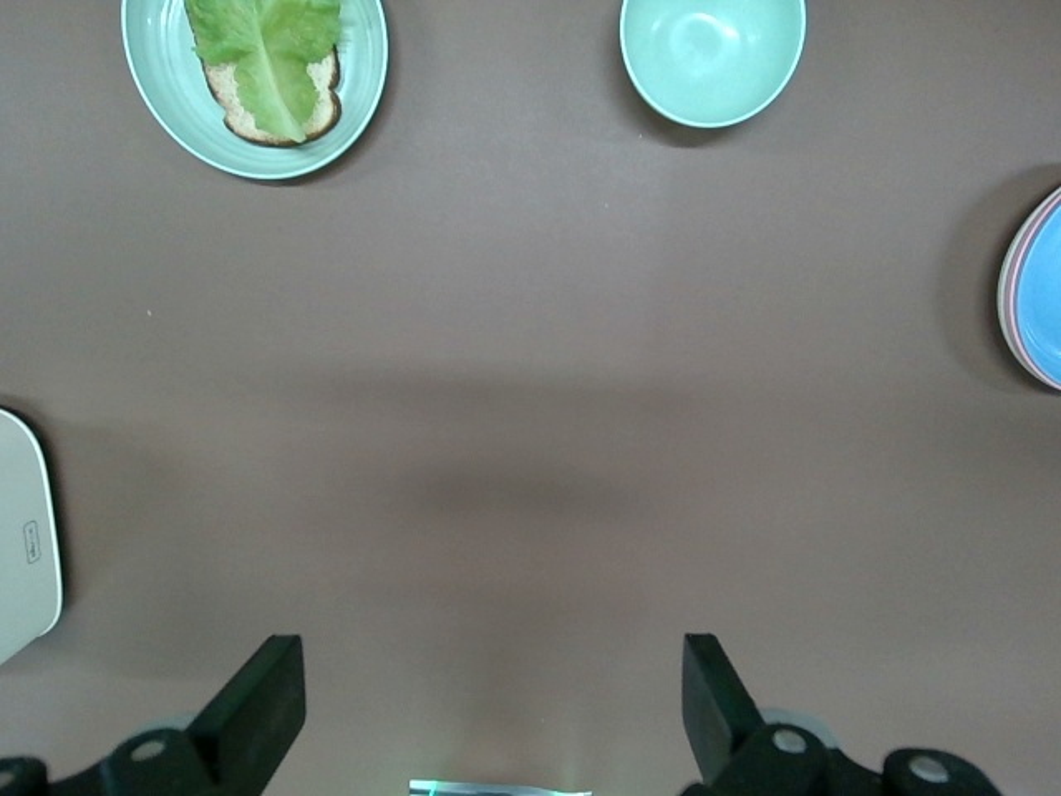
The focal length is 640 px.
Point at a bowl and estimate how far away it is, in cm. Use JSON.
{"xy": [708, 62], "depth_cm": 50.4}
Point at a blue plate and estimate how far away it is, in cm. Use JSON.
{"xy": [156, 32], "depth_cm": 49.4}
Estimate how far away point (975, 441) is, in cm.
58.9
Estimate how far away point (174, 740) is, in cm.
10.7
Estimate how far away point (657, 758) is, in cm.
66.7
